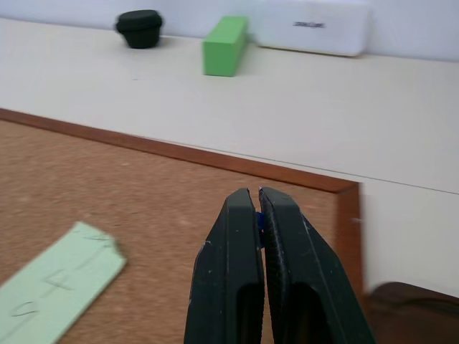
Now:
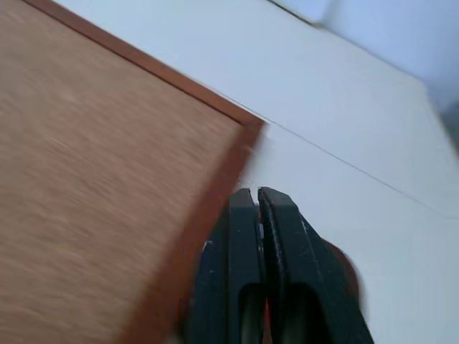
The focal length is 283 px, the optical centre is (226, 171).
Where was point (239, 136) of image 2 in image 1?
[340, 208]
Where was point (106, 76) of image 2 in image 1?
[204, 190]
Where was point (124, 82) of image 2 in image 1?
[220, 191]
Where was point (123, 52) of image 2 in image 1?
[209, 162]
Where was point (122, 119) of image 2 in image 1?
hidden
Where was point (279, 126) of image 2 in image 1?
[371, 178]
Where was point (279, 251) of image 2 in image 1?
on the gripper
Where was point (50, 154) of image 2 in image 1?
hidden
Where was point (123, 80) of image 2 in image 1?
[219, 189]
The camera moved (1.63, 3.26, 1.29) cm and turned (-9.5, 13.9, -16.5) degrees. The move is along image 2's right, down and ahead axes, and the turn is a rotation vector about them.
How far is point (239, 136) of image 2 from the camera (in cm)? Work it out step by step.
In image 1: (340, 208)
Lens distortion: small
With the camera's turn undone = (340, 208) rotated by (9.5, -13.9, 16.5) degrees = (258, 180)
Shift in y = 180 − 136 = 44 px
Pixels from centre = 180 − 171 = 9 px
Depth = (focal length × move down − pixels from centre × move ahead) ÷ shift = (283 × 3.26 − 9 × 1.29) ÷ 44 = (922.58 − 11.61) ÷ 44 = 910.97 ÷ 44 = 20.7 cm
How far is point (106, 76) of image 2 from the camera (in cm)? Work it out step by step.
In image 1: (204, 190)
Lens distortion: small
With the camera's turn undone = (204, 190) rotated by (9.5, -13.9, 16.5) degrees = (135, 125)
Shift in y = 125 − 76 = 49 px
Pixels from centre = 125 − 171 = -46 px
Depth = (focal length × move down − pixels from centre × move ahead) ÷ shift = (283 × 3.26 − (-46) × 1.29) ÷ 49 = (922.58 − (-59.34)) ÷ 49 = 981.92 ÷ 49 = 20.0 cm
